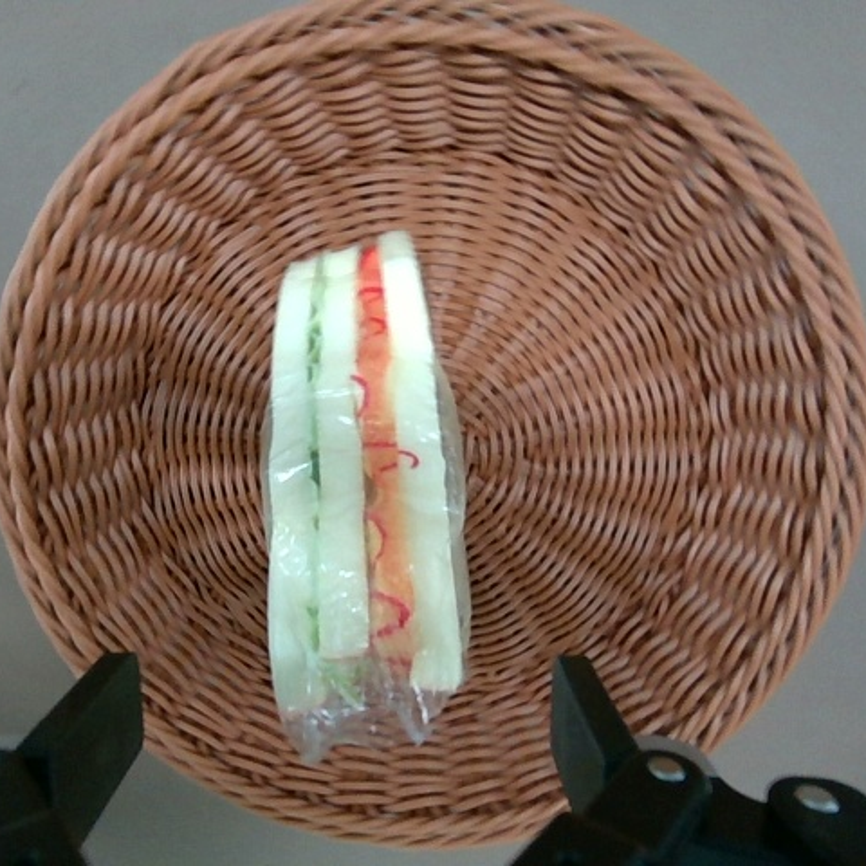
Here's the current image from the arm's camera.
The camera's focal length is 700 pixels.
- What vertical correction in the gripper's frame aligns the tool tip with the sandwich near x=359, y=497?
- 3.6 centimeters up
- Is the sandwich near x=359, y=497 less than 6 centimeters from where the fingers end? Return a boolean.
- True
